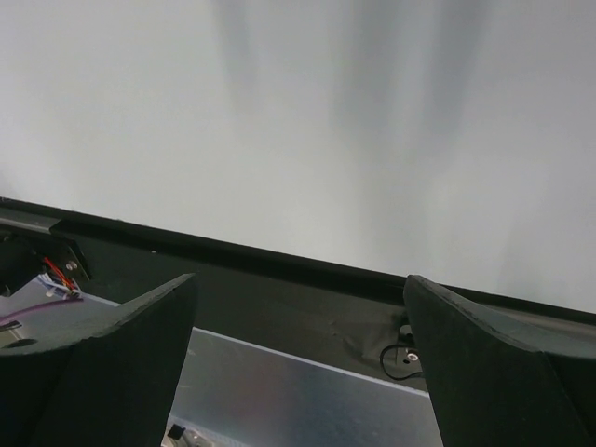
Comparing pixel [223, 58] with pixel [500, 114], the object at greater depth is pixel [223, 58].
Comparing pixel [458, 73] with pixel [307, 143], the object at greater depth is pixel [307, 143].
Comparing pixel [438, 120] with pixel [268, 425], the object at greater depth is pixel [268, 425].
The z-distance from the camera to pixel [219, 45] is 265 millimetres.
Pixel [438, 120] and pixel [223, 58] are 160 millimetres apart.
